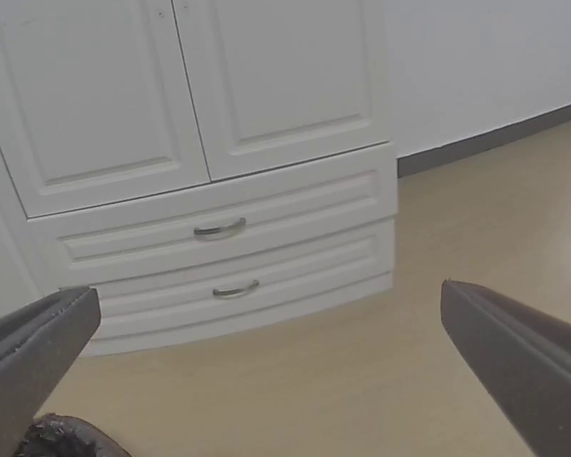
Input: Camera-to-pixel <66, 193> range?
Output: 67.5 centimetres
Input: Of pixel <329, 287> and pixel <434, 378>, which has the smaller depth?
Output: Pixel <434, 378>
Input: how far away is pixel <489, 79> from the camera in this shot
Output: 134.6 centimetres
Input: What's the distance from my viewpoint to pixel <327, 388>?
Output: 83.6 centimetres
Input: Find the distance between pixel <372, 120> and the camera.
Output: 73.9 centimetres
Input: From this vantage point, how far off is pixel <88, 259>?
Output: 76.0 centimetres
Input: What's the distance between pixel <88, 259> and pixel <329, 287>?
Output: 56.9 centimetres
